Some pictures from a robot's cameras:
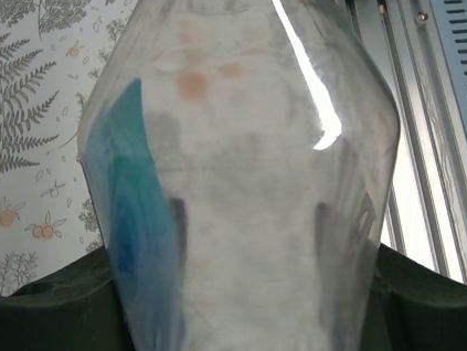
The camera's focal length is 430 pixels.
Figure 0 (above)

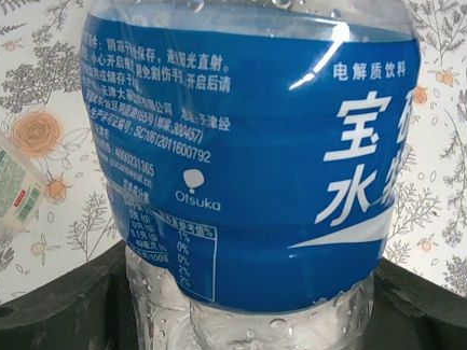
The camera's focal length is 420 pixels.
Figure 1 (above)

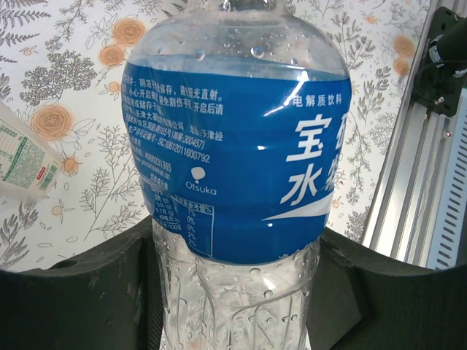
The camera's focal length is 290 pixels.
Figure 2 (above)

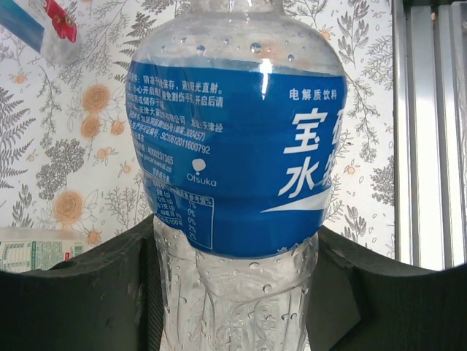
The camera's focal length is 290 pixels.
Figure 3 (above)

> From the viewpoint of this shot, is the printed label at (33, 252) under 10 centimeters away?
No
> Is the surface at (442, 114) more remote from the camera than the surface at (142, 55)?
Yes
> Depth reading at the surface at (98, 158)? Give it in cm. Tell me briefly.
About 36.3 centimeters.
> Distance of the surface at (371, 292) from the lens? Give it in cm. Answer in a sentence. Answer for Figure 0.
The surface at (371, 292) sits about 7.6 centimeters away.
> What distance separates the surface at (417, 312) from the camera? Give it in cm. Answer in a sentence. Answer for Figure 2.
The surface at (417, 312) sits about 4.9 centimeters away.
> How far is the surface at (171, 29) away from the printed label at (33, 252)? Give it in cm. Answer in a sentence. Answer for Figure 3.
They're about 27.6 centimeters apart.
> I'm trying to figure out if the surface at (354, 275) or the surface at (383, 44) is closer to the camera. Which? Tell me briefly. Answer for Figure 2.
The surface at (354, 275), it seems.
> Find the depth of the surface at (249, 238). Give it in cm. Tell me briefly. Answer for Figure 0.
Estimated at 6.7 centimeters.
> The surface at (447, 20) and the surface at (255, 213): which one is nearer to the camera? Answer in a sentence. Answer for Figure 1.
That's the surface at (255, 213).
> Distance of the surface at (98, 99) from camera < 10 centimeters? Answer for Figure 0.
Yes
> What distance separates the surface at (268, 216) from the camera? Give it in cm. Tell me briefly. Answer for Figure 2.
Around 6.7 centimeters.
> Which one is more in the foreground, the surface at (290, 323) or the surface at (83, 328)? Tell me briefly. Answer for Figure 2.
Looks like the surface at (83, 328).
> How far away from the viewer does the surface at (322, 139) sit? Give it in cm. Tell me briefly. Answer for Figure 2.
Roughly 6.5 centimeters from the viewpoint.
